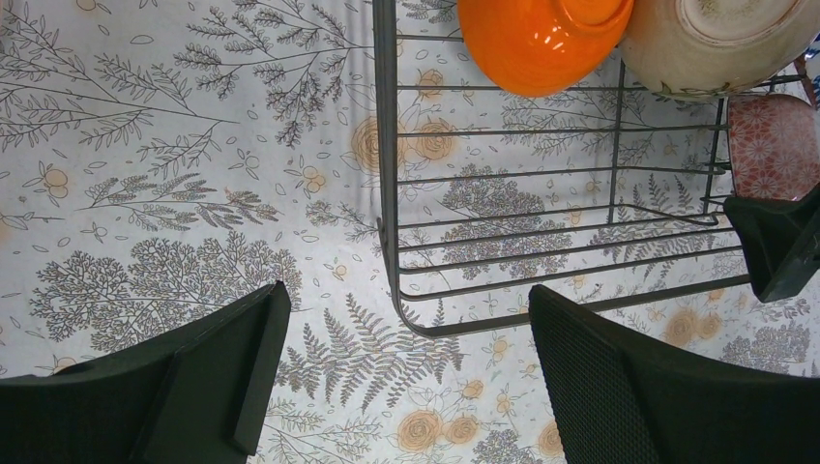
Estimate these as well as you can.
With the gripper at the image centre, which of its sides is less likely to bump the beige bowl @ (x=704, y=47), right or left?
left
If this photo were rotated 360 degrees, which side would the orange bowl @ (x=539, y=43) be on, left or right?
right
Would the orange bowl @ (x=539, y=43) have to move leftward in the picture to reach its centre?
yes
